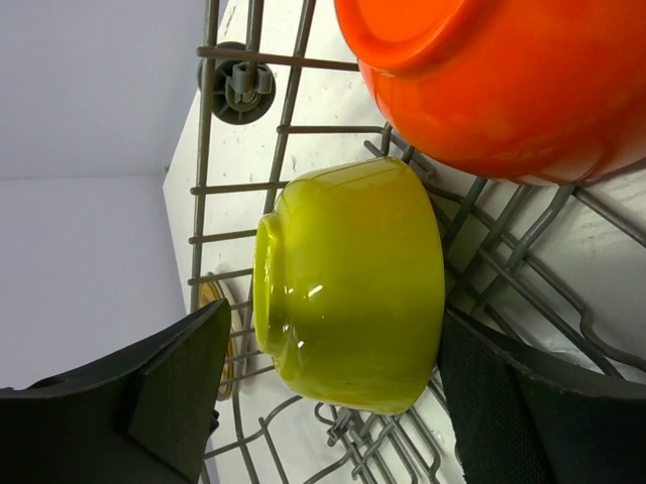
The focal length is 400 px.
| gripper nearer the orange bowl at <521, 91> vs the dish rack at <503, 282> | the dish rack |
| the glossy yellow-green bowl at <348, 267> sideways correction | right: 7mm |
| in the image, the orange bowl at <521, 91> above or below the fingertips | above |
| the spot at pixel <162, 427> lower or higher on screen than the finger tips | lower |
